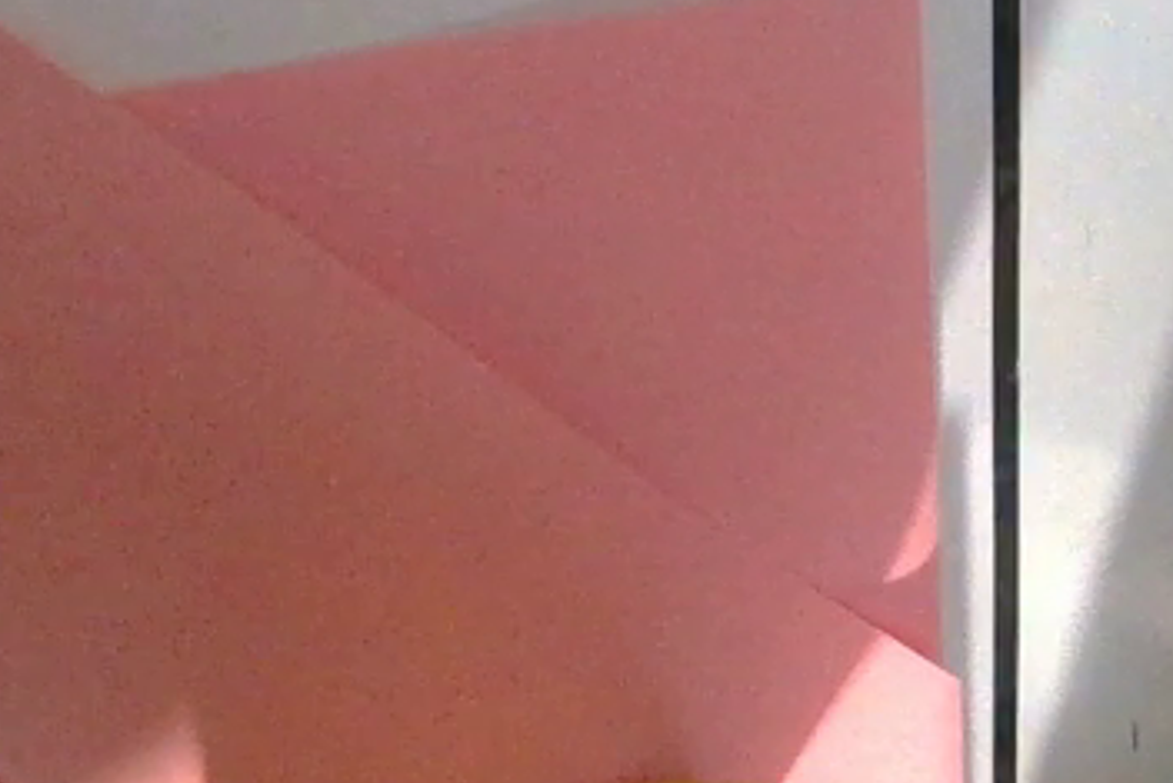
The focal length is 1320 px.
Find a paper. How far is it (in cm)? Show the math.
Position in the image: (191, 531)
Edge pixels: (6, 781), (355, 273)
Apparent size = √((355 - 6)² + (781 - 273)²) = 616 px
True size ≈ 3.0 cm
Depth = focal length × true size / apparent size = 1320 × 3.0 / 616 = 6.4 cm
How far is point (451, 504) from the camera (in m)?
0.08
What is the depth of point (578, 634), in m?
0.09
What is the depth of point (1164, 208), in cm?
12.9
